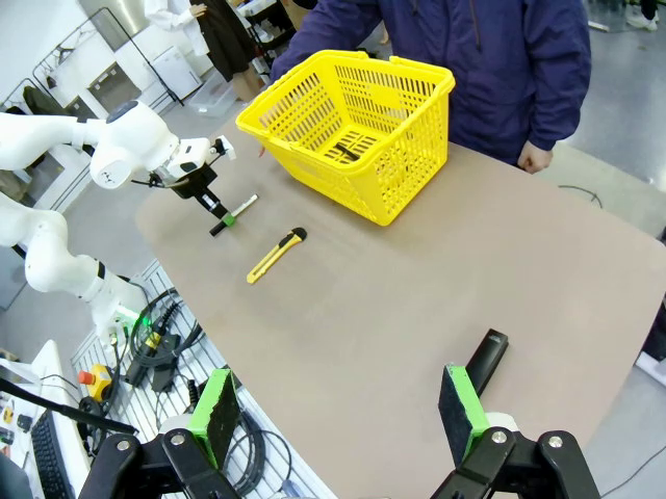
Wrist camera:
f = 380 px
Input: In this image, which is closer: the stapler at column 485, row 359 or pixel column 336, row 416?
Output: The stapler at column 485, row 359
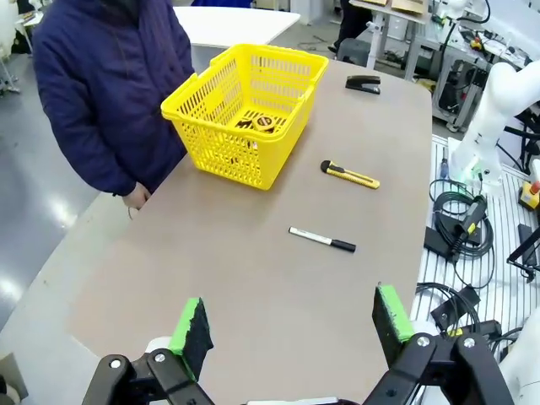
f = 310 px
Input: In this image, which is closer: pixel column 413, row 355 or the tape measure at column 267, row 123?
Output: Pixel column 413, row 355
